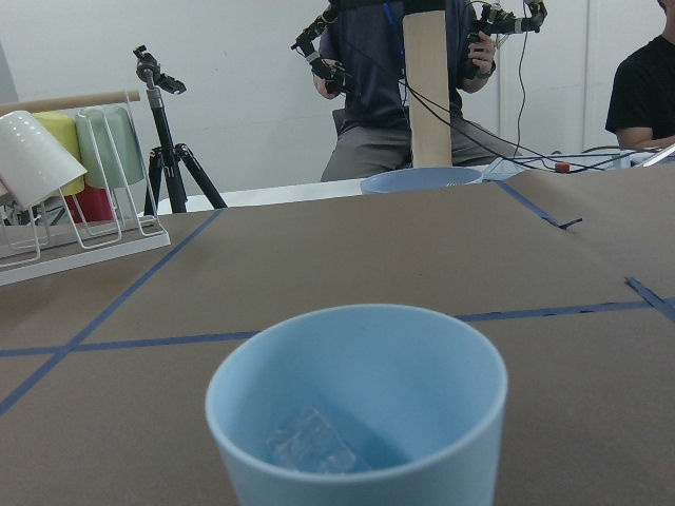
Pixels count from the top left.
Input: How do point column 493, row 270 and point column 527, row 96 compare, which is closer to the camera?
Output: point column 493, row 270
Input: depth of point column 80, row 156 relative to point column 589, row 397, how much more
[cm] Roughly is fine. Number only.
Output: 33
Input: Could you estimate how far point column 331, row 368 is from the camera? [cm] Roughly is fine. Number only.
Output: 16
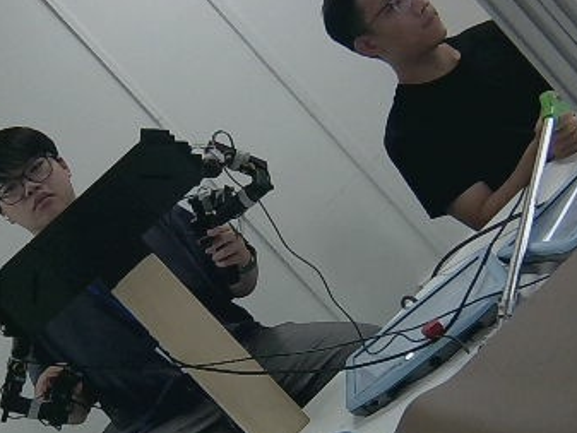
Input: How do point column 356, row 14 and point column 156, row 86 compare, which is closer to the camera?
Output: point column 356, row 14
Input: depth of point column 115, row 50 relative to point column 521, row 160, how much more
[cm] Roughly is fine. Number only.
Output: 100
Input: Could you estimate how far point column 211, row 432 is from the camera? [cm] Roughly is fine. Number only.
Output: 159
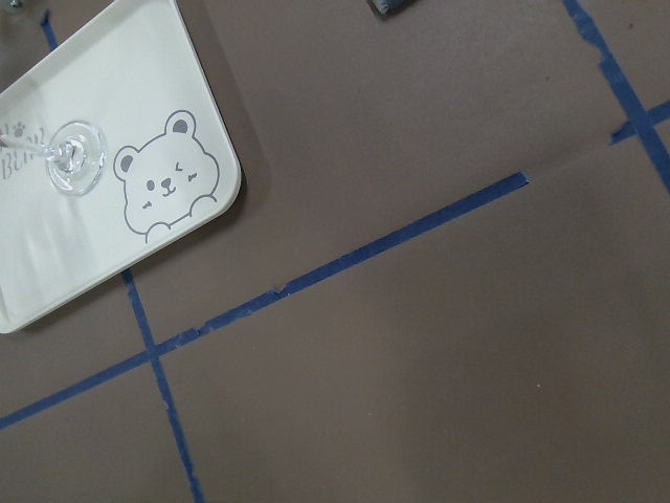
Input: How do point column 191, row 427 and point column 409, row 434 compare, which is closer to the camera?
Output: point column 409, row 434
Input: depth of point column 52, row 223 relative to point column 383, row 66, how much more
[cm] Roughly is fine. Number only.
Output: 10
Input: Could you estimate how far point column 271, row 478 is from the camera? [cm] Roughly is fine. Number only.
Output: 37
